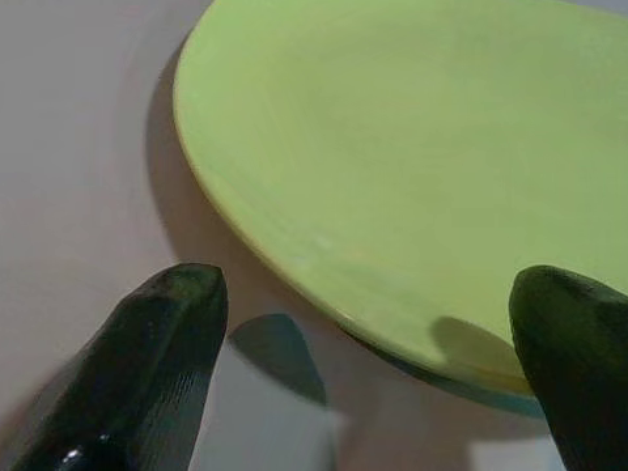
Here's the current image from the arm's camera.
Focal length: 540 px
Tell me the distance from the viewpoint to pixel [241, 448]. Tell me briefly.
105 millimeters, roughly.
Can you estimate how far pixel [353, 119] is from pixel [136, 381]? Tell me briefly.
Somewhere around 130 millimeters.
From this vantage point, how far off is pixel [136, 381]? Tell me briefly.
65 millimeters or so.
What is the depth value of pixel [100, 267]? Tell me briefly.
132 millimeters.
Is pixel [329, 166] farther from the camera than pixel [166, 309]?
yep
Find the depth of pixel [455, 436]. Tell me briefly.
Looks like 110 millimeters.
